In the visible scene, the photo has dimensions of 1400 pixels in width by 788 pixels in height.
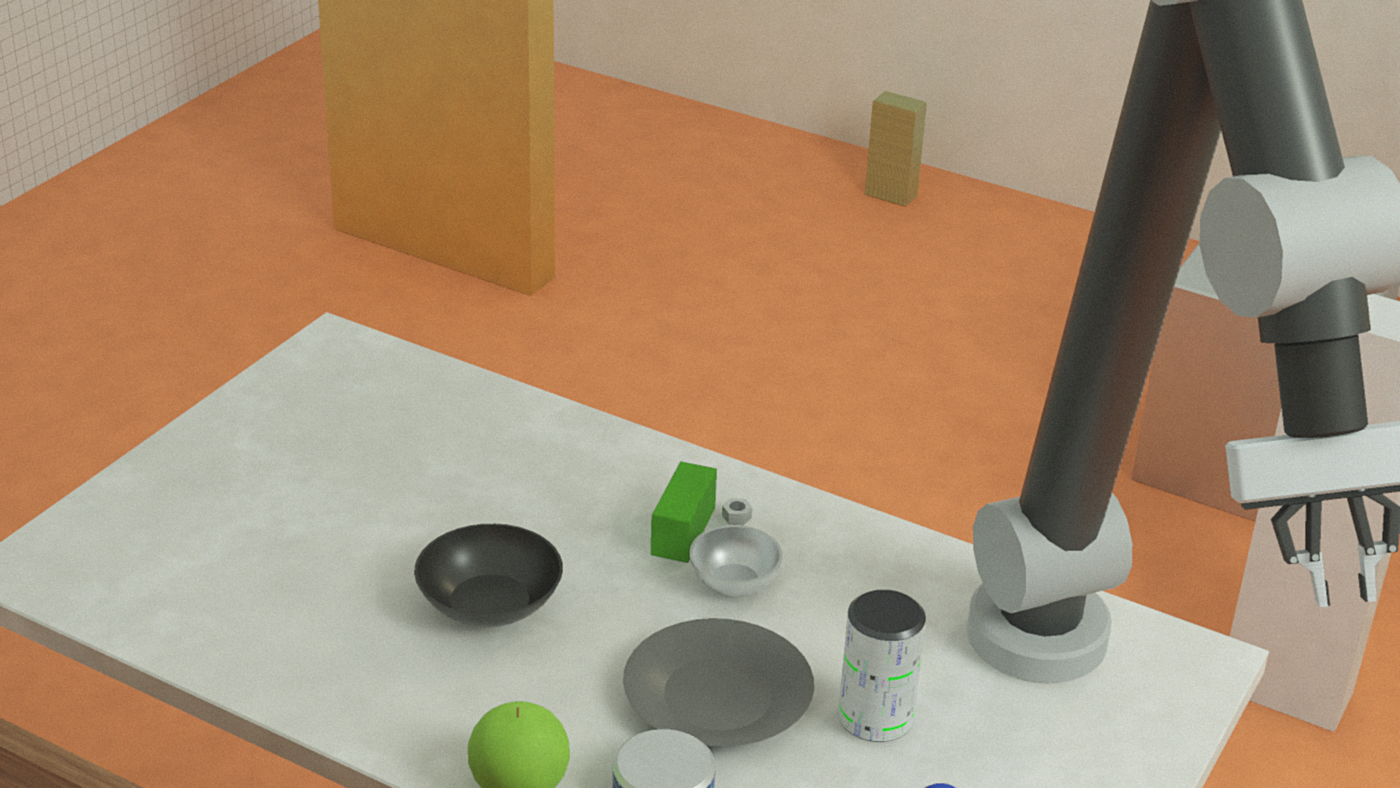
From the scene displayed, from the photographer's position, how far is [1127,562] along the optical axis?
1868 mm

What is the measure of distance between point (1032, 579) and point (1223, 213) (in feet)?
1.543

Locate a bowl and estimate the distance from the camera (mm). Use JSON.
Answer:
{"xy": [735, 559], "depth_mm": 2024}

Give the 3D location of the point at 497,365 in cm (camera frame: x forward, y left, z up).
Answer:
(385.1, 36.7, 5.2)

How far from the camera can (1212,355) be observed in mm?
3423

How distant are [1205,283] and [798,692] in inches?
69.27

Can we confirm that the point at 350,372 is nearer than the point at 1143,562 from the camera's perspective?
Yes

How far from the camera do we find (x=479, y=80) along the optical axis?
12.656ft

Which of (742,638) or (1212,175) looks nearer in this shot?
(742,638)

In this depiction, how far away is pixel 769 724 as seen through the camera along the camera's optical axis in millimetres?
1827

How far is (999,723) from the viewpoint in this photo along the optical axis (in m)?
1.856

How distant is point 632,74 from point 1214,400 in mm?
1846

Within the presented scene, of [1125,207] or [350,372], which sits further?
[350,372]

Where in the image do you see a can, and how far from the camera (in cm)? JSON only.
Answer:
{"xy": [881, 665], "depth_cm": 177.8}

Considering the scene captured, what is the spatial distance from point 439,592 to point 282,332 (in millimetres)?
2051

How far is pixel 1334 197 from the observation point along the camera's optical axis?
1434mm

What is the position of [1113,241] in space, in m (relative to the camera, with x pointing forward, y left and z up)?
(1.633, -0.318, 0.117)

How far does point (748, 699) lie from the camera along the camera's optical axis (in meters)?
1.865

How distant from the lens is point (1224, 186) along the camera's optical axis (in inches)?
57.54
